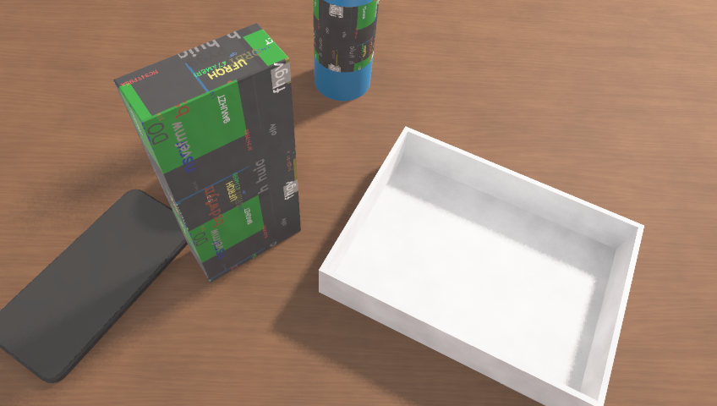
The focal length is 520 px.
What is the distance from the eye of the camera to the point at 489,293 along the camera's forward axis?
43.6 centimetres

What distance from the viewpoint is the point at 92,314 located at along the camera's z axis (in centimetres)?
40.1

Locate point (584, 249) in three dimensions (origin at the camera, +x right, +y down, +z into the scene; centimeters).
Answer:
(20.0, 4.1, 46.4)

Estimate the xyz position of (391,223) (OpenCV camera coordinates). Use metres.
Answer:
(0.029, 0.018, 0.466)

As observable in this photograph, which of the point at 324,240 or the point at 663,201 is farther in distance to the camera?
the point at 663,201

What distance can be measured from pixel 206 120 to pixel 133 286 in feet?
0.631

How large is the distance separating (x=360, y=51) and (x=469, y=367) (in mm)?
297

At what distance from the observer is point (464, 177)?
1.597 ft

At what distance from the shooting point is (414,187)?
489 millimetres

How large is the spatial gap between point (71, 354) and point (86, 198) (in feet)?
0.473

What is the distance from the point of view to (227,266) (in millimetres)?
426

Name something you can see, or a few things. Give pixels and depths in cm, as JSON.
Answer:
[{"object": "tray", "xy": [489, 270], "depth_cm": 44.7}, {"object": "phone", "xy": [90, 286], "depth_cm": 41.3}, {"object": "box", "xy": [221, 144], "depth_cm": 31.2}]

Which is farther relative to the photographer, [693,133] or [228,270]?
[693,133]

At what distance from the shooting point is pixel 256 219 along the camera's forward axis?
0.400 meters

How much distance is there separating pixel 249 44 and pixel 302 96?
250mm

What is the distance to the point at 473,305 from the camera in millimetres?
429

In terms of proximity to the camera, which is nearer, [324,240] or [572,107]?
[324,240]

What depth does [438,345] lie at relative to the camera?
400 mm
